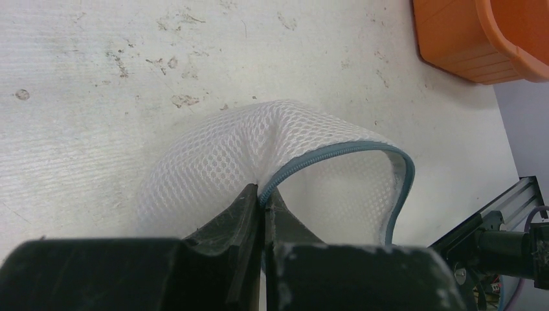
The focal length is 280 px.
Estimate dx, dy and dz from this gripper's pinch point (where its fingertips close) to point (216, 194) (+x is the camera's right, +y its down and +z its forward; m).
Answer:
(-0.027, 0.003, 0.011)

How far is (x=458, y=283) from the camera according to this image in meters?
0.379

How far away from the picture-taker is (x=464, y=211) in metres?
0.432

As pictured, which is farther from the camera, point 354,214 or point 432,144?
point 432,144

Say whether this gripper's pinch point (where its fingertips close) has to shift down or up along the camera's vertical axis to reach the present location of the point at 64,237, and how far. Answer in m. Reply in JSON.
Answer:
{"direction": "down", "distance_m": 0.032}

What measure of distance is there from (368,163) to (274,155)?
71mm

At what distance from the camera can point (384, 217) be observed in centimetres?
17.6

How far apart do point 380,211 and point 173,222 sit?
12.9 cm

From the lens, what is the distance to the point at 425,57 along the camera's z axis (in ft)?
1.391

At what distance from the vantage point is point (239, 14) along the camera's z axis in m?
0.268

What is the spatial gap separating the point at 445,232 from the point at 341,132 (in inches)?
14.22

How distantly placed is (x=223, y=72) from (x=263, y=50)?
0.176ft

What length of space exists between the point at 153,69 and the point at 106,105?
46 mm

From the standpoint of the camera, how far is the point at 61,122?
0.181m

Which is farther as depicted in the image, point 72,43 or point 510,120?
point 510,120

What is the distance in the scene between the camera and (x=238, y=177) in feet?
0.502

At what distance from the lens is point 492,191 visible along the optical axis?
1.620ft

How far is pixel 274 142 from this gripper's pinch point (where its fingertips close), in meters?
0.030

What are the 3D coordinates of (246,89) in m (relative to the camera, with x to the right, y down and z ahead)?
(-0.025, -0.064, 0.259)

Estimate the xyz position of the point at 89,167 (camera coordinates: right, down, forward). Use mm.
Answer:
(-123, 6, 185)

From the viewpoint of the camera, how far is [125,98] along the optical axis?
0.203 m

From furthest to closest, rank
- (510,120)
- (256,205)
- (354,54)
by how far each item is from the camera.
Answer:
(510,120), (354,54), (256,205)

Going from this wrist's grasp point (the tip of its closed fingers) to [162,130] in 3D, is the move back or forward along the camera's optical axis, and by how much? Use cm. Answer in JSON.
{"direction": "forward", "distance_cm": 6.4}

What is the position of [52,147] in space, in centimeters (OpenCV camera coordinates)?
(-14.1, -0.7, 17.6)

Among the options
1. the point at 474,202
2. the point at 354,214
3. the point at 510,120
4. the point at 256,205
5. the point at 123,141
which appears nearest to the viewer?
the point at 256,205

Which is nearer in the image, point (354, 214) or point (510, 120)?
point (354, 214)

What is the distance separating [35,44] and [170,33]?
9.1cm
